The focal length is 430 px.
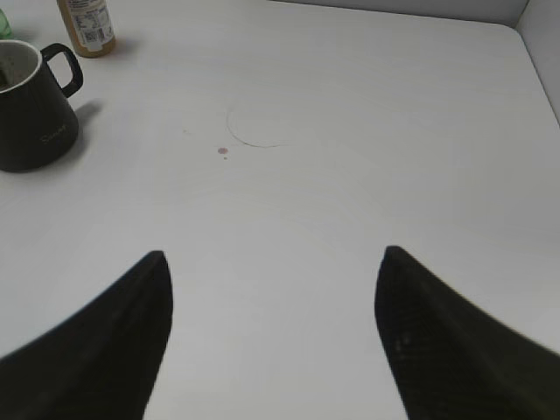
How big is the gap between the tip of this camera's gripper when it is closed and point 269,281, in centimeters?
23.0

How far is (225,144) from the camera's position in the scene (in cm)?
44.0

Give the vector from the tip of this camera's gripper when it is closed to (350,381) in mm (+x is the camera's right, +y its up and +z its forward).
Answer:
(49, -106, 181)

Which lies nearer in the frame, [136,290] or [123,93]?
[136,290]

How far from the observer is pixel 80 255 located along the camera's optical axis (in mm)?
354

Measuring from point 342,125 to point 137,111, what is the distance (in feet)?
0.729

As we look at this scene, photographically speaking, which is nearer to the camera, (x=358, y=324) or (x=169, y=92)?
(x=358, y=324)

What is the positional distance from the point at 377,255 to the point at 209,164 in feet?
0.599

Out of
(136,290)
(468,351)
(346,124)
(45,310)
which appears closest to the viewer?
(468,351)

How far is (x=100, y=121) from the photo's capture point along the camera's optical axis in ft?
1.487

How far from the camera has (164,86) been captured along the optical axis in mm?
494

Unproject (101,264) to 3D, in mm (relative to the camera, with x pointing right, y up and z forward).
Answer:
(-145, -57, 349)

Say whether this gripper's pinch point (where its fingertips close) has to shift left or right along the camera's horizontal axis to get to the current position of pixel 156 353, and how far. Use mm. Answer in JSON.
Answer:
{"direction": "left", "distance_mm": 30}

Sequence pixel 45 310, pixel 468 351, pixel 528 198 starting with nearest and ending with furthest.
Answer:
1. pixel 468 351
2. pixel 45 310
3. pixel 528 198

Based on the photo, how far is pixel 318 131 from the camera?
1.507 ft

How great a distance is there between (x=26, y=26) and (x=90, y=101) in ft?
0.593

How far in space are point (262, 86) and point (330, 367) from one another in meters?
0.324

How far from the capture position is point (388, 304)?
0.112m

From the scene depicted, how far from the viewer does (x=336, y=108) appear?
0.486 meters

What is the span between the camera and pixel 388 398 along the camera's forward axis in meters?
0.297

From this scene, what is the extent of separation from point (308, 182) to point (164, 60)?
252 millimetres

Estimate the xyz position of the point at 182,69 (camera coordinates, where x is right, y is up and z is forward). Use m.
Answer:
(-0.119, 0.149, 0.516)

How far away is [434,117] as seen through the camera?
0.483m

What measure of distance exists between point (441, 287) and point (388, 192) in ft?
1.059

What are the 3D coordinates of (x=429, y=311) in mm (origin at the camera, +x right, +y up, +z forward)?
(30, -24, 89)

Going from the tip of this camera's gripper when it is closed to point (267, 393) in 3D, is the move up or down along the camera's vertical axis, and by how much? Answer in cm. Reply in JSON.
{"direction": "down", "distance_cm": 11.1}
